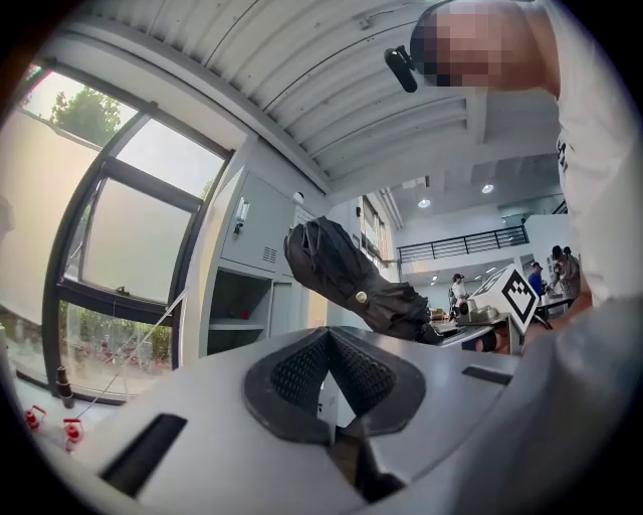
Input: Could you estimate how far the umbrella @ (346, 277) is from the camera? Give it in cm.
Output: 17.3 centimetres
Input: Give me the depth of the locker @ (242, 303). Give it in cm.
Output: 80.2 centimetres
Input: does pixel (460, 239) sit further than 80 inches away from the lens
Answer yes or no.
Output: yes
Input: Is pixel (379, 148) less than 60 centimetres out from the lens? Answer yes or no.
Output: no
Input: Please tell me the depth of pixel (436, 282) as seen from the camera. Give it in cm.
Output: 515.9 centimetres
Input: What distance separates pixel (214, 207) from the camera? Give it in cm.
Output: 74.9 centimetres
